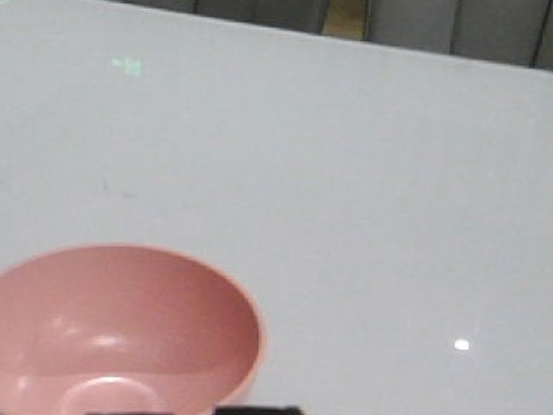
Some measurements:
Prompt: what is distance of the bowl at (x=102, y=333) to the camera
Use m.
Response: 0.408 metres

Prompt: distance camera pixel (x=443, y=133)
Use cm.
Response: 71.2 centimetres

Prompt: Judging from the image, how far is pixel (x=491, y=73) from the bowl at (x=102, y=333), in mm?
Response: 551 millimetres

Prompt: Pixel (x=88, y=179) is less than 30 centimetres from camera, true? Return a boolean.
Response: False

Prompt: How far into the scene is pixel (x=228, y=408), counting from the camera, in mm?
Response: 108 millimetres

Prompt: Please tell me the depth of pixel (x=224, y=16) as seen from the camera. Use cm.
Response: 138.3 centimetres

